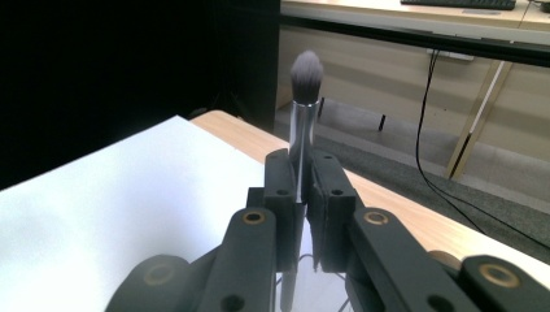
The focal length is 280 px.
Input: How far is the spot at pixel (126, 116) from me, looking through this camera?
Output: Around 40.8 inches
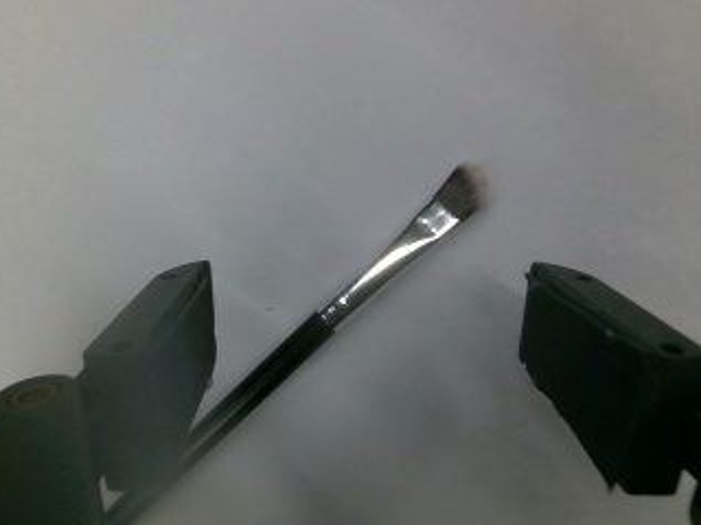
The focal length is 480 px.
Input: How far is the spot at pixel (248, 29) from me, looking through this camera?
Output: Around 5.0 inches
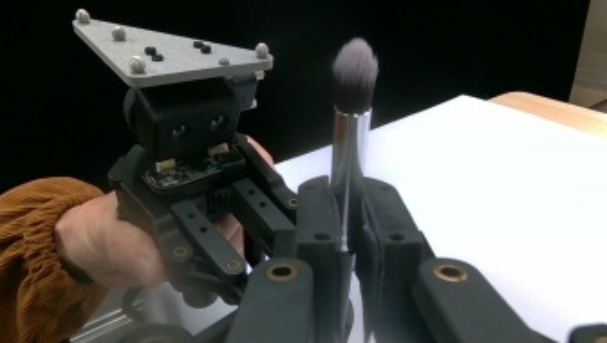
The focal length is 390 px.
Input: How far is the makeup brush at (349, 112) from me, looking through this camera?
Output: Around 3.3 inches
